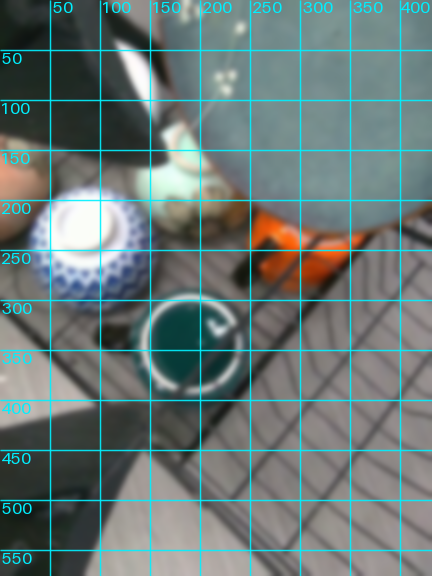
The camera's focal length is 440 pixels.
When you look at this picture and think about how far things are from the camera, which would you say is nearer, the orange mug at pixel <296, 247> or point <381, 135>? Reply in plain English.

Should be point <381, 135>.

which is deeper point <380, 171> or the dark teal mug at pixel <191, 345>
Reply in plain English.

the dark teal mug at pixel <191, 345>

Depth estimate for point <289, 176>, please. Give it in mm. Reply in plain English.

It's roughly 296 millimeters from the lens.

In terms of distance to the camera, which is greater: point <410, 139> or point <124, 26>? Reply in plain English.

That would be point <124, 26>.

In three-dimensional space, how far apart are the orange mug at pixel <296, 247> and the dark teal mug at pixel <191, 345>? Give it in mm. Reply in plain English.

Close to 111 millimeters.

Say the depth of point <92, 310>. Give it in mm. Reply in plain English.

That's 417 millimeters.

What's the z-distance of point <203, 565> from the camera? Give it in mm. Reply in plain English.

I'd estimate 363 millimeters.

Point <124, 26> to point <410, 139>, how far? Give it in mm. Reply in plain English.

roughly 371 millimeters

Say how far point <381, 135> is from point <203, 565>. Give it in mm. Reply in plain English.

~350 millimeters

